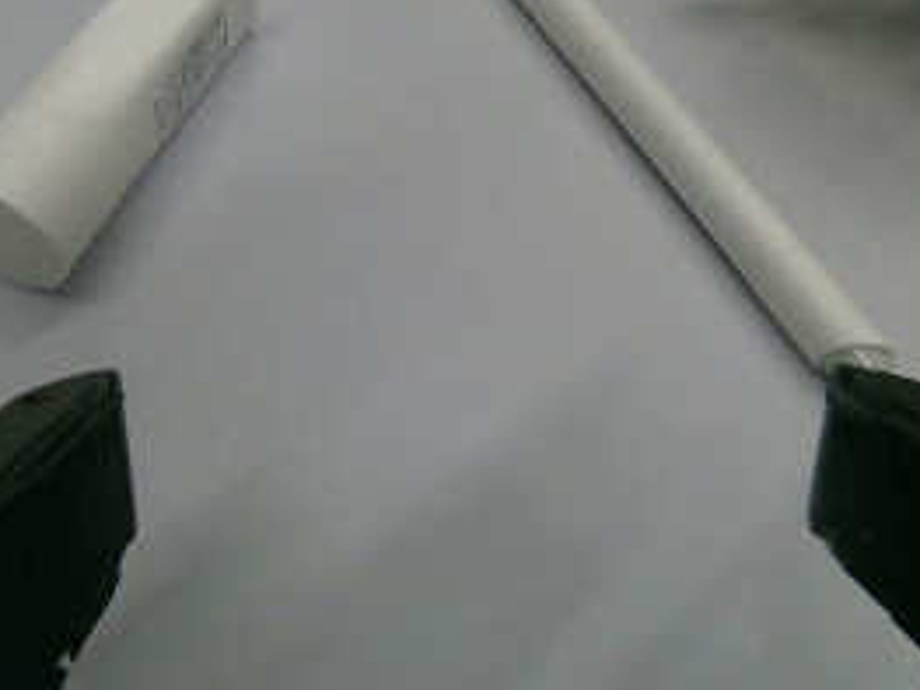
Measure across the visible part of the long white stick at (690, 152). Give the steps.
True size: about 1.1 cm
Opposite edges: (665, 174), (708, 138)
Apparent size = sqrt((708 - 665)^2 + (174 - 138)^2) = 56 px
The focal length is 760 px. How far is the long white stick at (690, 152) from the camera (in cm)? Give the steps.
Distance from the camera = focal length * true size / apparent size = 760 * 1.1 / 56 = 14.9 cm
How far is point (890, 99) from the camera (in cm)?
19.8
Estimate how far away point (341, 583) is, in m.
0.117
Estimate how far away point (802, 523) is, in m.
0.130
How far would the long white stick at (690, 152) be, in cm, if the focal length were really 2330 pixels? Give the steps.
Distance from the camera = focal length * true size / apparent size = 2330 * 1.1 / 56 = 45.8 cm
